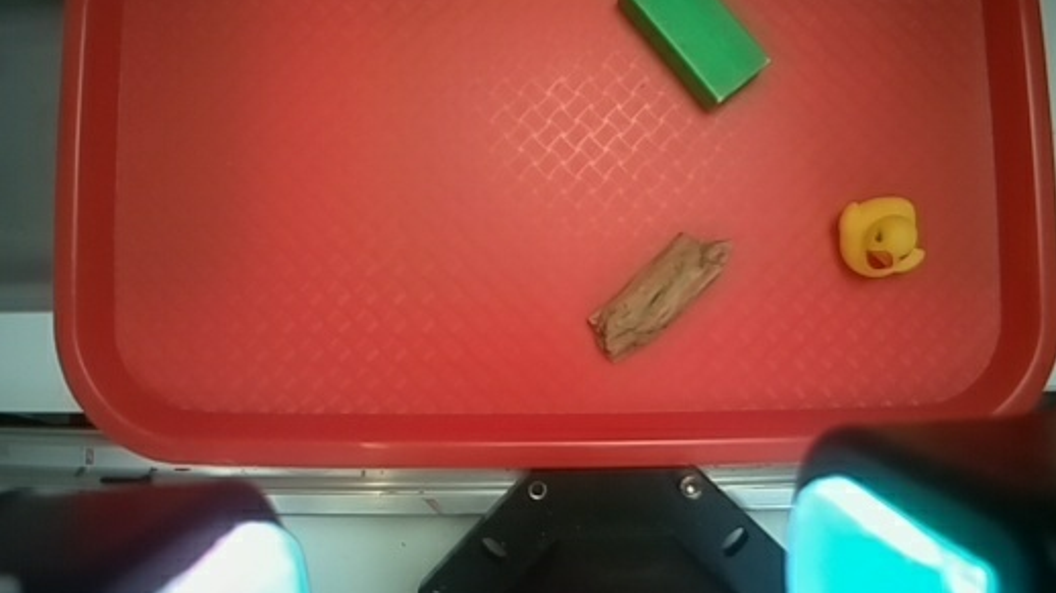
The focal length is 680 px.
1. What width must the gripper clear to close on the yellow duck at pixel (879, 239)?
3.1 centimetres.
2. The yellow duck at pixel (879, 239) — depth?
26.5 centimetres.
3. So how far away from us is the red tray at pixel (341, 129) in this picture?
27.2 centimetres.
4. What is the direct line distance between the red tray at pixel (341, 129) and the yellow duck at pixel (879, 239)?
22.1 centimetres.
